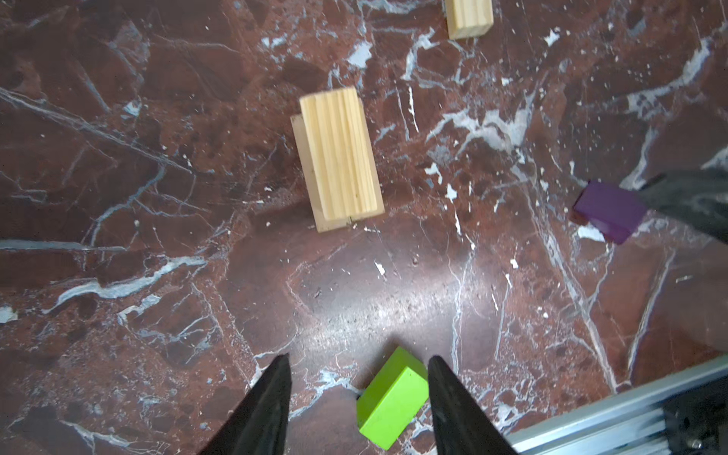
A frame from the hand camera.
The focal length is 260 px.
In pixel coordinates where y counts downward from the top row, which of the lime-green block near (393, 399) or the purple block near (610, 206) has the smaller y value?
The purple block
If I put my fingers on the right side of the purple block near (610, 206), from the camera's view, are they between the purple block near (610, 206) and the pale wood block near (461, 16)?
No
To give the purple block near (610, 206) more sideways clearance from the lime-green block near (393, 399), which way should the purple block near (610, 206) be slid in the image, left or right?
Right
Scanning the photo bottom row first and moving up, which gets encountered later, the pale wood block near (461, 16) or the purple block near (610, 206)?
The pale wood block
